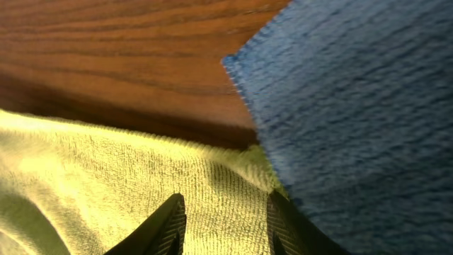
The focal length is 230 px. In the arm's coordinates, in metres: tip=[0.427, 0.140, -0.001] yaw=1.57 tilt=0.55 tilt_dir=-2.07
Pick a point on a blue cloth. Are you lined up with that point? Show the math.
Blue cloth: at (340, 73)
Going straight down, the gripper lands at: (234, 200)
Offset right in the image ≈ 0.039 m
Offset up in the image ≈ 0.055 m
Image right, in the arm's axes = (cos(yaw), sin(yaw)) = (cos(1.57), sin(1.57)) = (0.001, 1.000)
Image up, in the arm's axes = (-sin(yaw), cos(yaw)) = (-1.000, 0.001)
Move = offset right × image right + offset up × image up = 0.039 × (0.001, 1.000) + 0.055 × (-1.000, 0.001) = (-0.055, 0.039) m
New position = tip + move = (0.427, 0.140) + (-0.055, 0.039) = (0.372, 0.179) m
Distance to move = √((-0.055)² + 0.039²) = 0.067 m
Lined up (within 0.02 m)? 0.067 ≥ 0.02, so no
